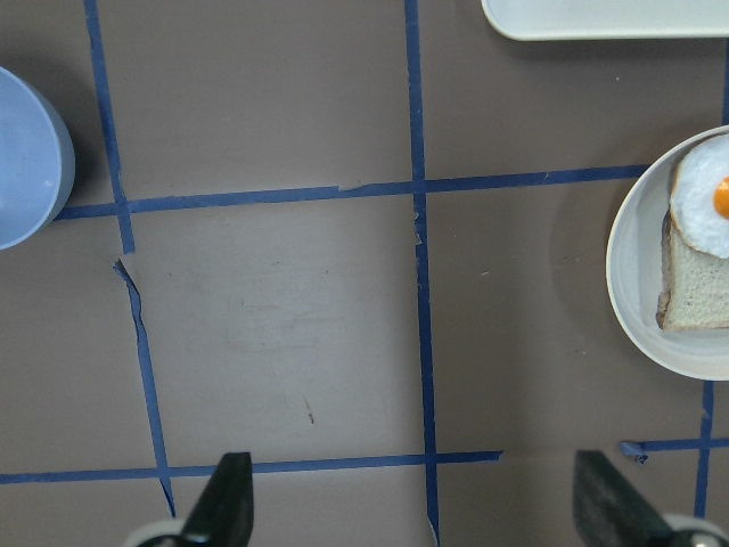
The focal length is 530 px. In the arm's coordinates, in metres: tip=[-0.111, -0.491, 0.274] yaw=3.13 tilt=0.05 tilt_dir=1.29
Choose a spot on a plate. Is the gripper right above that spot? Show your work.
Plate: pixel (697, 353)
Spot straight below the gripper: (389, 291)
Error right in the image ≈ 0.254 m
Error up in the image ≈ -0.056 m
Image right, in the arm's axes = (cos(yaw), sin(yaw)) = (cos(3.13), sin(3.13)) = (-1.000, 0.012)
Image up, in the arm's axes = (-sin(yaw), cos(yaw)) = (-0.012, -1.000)
Move = error right × image right + error up × image up = 0.254 × (-1.000, 0.012) + (-0.056) × (-0.012, -1.000) = (-0.253, 0.059) m
Target = tip + move = (-0.111, -0.491) + (-0.253, 0.059) = (-0.364, -0.432) m
Distance to move = √((-0.253)² + 0.059²) = 0.260 m
Lined up (within 0.02 m)? 0.260 ≥ 0.02, so no
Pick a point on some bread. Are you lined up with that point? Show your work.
Bread: pixel (695, 296)
Spot straight below the gripper: (389, 291)
Error right in the image ≈ 0.240 m
Error up in the image ≈ -0.005 m
Image right, in the arm's axes = (cos(yaw), sin(yaw)) = (cos(3.13), sin(3.13)) = (-1.000, 0.012)
Image up, in the arm's axes = (-sin(yaw), cos(yaw)) = (-0.012, -1.000)
Move = error right × image right + error up × image up = 0.240 × (-1.000, 0.012) + (-0.005) × (-0.012, -1.000) = (-0.240, 0.008) m
Target = tip + move = (-0.111, -0.491) + (-0.240, 0.008) = (-0.351, -0.483) m
Distance to move = √((-0.240)² + 0.008²) = 0.240 m
Lined up (within 0.02 m)? 0.240 ≥ 0.02, so no
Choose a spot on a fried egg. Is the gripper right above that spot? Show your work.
Fried egg: pixel (699, 194)
Spot straight below the gripper: (389, 291)
Error right in the image ≈ 0.231 m
Error up in the image ≈ 0.075 m
Image right, in the arm's axes = (cos(yaw), sin(yaw)) = (cos(3.13), sin(3.13)) = (-1.000, 0.012)
Image up, in the arm's axes = (-sin(yaw), cos(yaw)) = (-0.012, -1.000)
Move = error right × image right + error up × image up = 0.231 × (-1.000, 0.012) + 0.075 × (-0.012, -1.000) = (-0.232, -0.072) m
Target = tip + move = (-0.111, -0.491) + (-0.232, -0.072) = (-0.343, -0.563) m
Distance to move = √((-0.232)² + (-0.072)²) = 0.243 m
Lined up (within 0.02 m)? 0.243 ≥ 0.02, so no
